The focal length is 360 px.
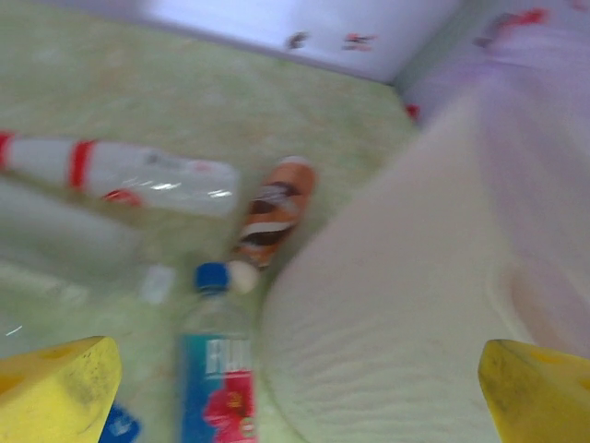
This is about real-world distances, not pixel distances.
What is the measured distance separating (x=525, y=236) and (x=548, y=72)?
70mm

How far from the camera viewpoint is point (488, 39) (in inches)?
27.33

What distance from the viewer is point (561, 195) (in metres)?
0.14

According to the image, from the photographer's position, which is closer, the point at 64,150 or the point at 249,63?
the point at 64,150

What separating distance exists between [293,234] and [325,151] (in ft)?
0.58

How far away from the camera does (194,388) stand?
264 millimetres

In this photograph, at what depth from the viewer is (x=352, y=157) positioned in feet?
1.93

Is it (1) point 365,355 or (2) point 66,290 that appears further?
(2) point 66,290

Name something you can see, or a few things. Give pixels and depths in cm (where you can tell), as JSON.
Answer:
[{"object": "blue-capped bottle", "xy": [217, 389], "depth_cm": 25.8}, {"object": "brown-banded bottle", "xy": [272, 212], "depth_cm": 37.0}, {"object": "red-banded clear bottle", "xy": [121, 176]}]

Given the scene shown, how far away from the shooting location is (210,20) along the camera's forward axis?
538mm

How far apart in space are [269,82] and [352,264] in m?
0.42

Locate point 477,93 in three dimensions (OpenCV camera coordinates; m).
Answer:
(0.091, -0.063, 0.179)

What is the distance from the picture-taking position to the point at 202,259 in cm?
36.0

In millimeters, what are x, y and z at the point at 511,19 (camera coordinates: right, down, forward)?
(398, -371, 661)

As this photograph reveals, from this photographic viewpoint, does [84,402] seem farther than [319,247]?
No

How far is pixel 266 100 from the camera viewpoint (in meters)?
0.54

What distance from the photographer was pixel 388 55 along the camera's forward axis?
0.76 meters

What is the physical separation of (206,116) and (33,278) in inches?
11.18
